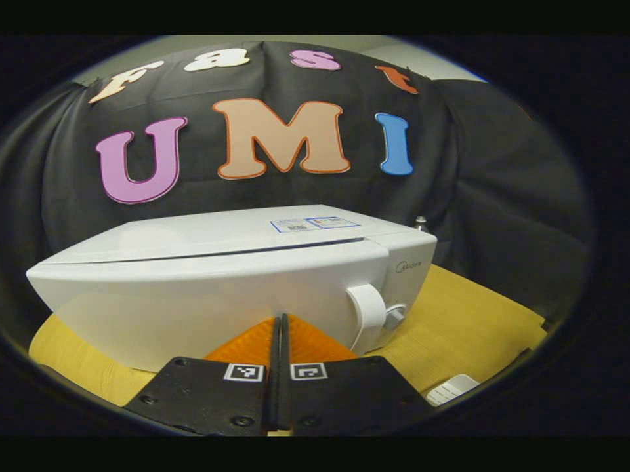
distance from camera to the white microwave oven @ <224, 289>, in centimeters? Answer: 10.9 centimeters from the camera.
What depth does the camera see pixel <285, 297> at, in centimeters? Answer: Estimated at 12.5 centimeters.
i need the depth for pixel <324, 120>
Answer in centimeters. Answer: Looks like 50.0 centimeters.
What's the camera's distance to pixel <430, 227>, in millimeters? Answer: Somewhere near 742 millimeters.
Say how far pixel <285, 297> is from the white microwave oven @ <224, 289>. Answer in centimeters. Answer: ~3.9 centimeters
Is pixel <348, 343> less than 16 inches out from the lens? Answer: Yes.
